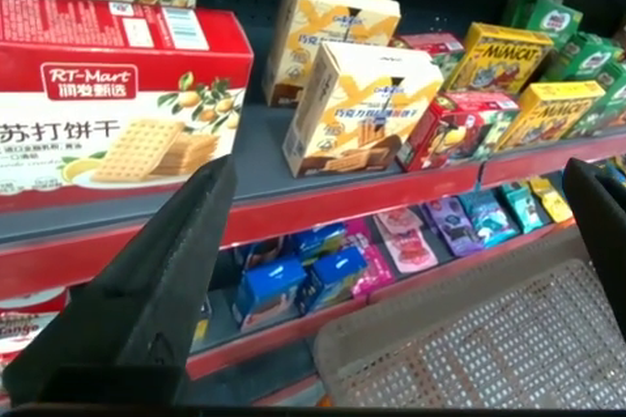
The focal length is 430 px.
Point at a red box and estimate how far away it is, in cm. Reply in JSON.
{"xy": [102, 83], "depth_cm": 27.2}
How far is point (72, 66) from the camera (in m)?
0.256
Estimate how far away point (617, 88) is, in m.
0.667
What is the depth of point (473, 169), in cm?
58.8
